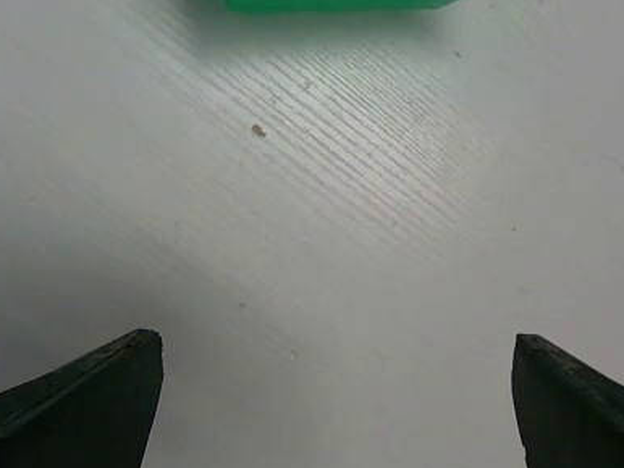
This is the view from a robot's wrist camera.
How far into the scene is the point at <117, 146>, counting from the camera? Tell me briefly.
About 27.6 cm.
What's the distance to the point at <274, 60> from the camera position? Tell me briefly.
Close to 28.6 cm.
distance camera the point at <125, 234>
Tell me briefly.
28.1 cm, roughly.
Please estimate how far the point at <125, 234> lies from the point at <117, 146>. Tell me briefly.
About 3.8 cm apart.
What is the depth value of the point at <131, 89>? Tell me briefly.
The camera is 27.5 cm from the point at <131, 89>.
